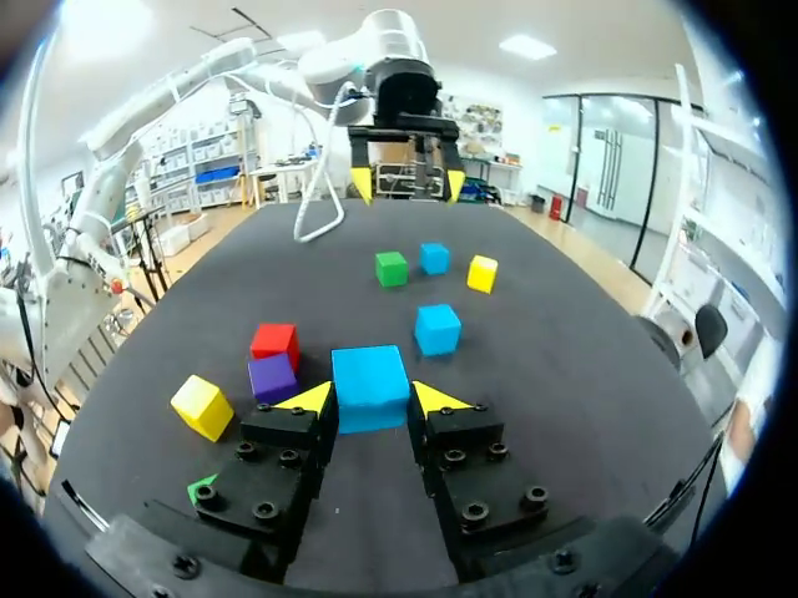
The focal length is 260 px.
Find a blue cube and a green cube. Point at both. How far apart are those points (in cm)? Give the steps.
Blue cube: pixel (439, 327), depth ≈ 20.6 cm
Green cube: pixel (392, 264), depth ≈ 30.0 cm
Difference across the image ≈ 6.8 cm
Depth difference = 30.0 − 20.6 = 9.4 cm
Total distance = √(difference across the image² + depth difference²) = √(6.8² + 9.4²) = 11.6 cm
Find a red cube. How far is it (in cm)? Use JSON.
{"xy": [276, 339], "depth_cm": 18.7}
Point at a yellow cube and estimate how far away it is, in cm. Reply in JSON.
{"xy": [201, 404], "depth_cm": 12.7}
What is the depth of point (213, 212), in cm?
359.6
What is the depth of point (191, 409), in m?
0.122
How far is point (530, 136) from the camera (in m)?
3.784
